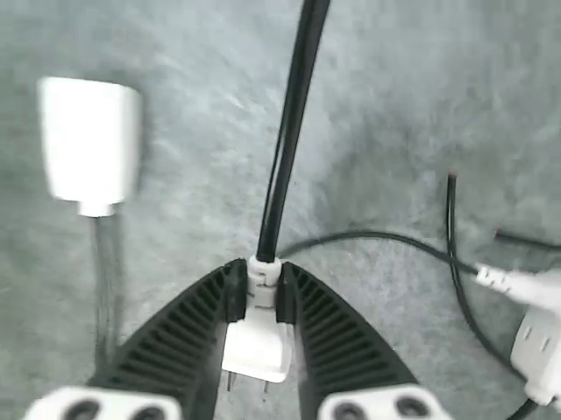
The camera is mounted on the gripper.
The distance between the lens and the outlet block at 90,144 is 171 millimeters.
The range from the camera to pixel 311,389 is 82 millimeters.
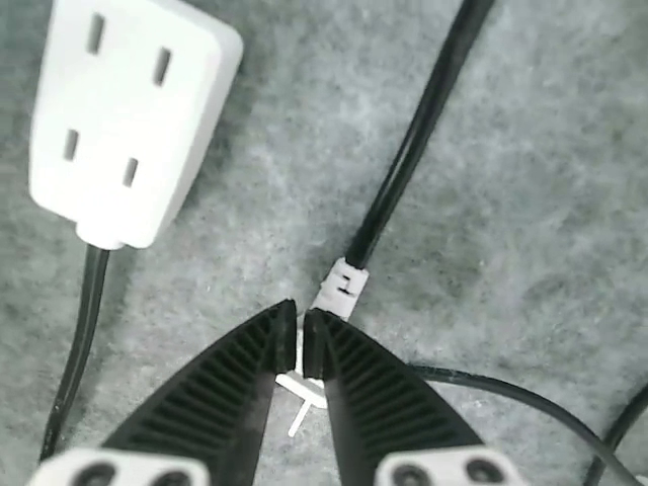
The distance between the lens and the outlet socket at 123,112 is 90 millimeters.
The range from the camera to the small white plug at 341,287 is 123 millimeters.
